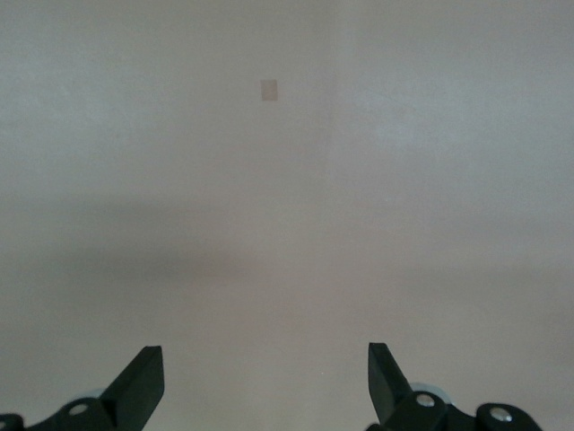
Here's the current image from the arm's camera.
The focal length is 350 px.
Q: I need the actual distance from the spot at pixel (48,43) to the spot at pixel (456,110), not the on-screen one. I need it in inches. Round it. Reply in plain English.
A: The estimated distance from the spot at pixel (456,110) to the spot at pixel (48,43) is 23 in.
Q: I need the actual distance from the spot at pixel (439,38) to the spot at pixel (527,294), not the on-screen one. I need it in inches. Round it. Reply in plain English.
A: The estimated distance from the spot at pixel (527,294) to the spot at pixel (439,38) is 17 in.
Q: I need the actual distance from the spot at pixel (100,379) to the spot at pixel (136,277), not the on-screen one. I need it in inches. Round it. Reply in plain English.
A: The estimated distance from the spot at pixel (136,277) to the spot at pixel (100,379) is 8 in.
